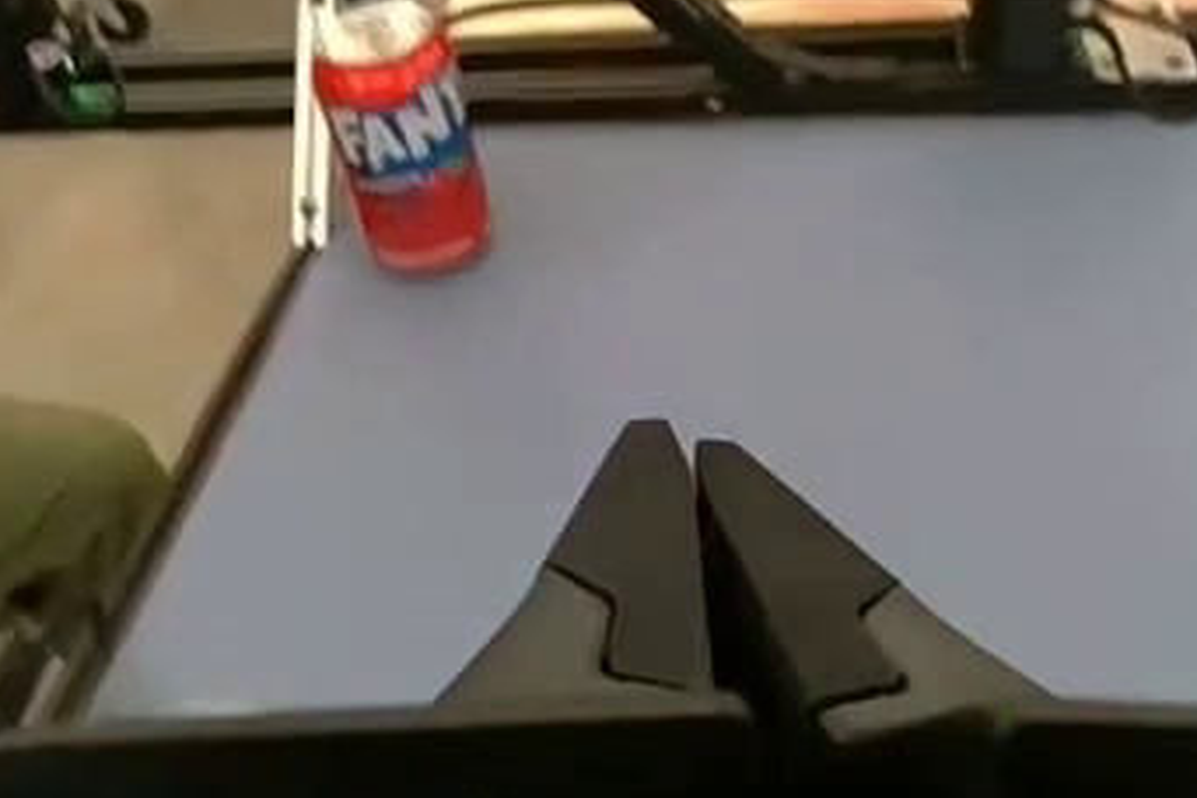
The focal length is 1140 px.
I'd like the real length of the can, please.
approx. 13.0 cm
Does the can measure wider than 4 cm across? Reply YES or NO.
YES
What's the camera's distance to the can?
approx. 49.8 cm
